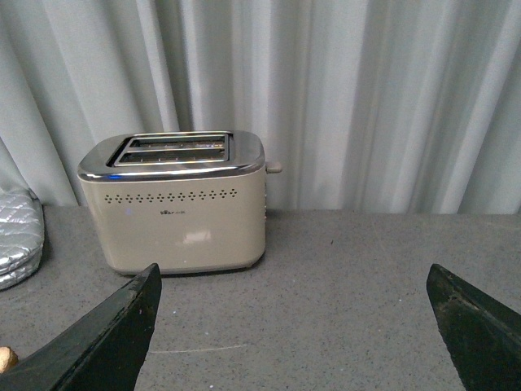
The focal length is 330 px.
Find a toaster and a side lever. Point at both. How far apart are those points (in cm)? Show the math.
Toaster: at (175, 204), depth ≈ 42.6 cm
Side lever: at (273, 166), depth ≈ 52.1 cm
Offset in the image plane ≈ 14.5 cm
Depth offset = 52.1 - 42.6 = 9.5 cm
Straight-line distance = sqrt(offset in the image plane^2 + depth offset^2) = sqrt(14.5^2 + 9.5^2) = 17.3 cm
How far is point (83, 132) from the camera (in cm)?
63.5
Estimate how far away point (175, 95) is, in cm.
59.5
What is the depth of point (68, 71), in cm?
55.2
